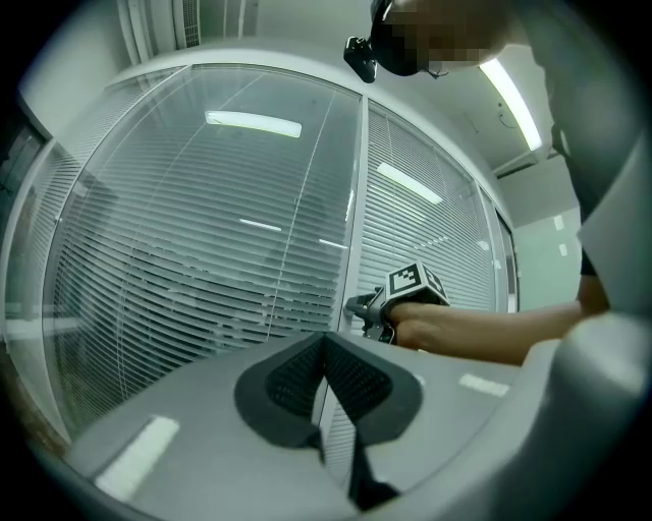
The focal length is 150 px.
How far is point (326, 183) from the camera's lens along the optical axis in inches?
17.42

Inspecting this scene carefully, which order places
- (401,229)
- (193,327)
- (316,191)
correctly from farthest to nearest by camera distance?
(401,229) > (316,191) > (193,327)

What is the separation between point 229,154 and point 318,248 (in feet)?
1.280

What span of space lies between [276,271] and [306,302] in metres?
0.104

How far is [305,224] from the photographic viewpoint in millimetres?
398

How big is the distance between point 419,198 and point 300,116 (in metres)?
0.591

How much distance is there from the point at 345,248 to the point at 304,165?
0.290m

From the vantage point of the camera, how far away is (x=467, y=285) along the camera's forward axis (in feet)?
1.916

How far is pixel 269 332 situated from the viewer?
32.0 centimetres

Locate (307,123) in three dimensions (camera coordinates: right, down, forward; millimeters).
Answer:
(-73, -517, 472)

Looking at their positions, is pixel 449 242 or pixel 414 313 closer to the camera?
pixel 414 313

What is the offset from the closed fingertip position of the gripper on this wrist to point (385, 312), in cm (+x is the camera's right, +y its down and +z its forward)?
(8.4, 3.1, 11.3)

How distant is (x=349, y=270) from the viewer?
0.387 metres

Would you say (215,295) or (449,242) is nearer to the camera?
(215,295)

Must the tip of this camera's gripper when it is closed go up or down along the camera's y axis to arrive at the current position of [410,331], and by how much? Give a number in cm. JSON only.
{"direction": "down", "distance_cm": 4.3}

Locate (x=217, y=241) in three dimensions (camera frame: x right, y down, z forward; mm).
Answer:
(-257, -41, 318)

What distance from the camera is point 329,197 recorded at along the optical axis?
0.436 metres

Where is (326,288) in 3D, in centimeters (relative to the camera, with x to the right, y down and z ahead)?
(0.0, 7.5, 38.5)

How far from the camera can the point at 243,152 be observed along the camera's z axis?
37.5 cm

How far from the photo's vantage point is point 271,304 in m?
0.335

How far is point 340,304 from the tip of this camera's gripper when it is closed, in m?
0.282

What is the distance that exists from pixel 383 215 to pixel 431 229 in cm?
25.4

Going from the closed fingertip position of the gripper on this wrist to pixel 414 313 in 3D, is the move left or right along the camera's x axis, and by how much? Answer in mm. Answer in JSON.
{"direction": "right", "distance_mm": 111}

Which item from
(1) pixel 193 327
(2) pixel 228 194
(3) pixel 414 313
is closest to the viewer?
(3) pixel 414 313

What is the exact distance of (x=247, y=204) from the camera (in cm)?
35.7

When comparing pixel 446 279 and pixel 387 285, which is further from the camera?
pixel 446 279

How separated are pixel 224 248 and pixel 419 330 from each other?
0.405 meters
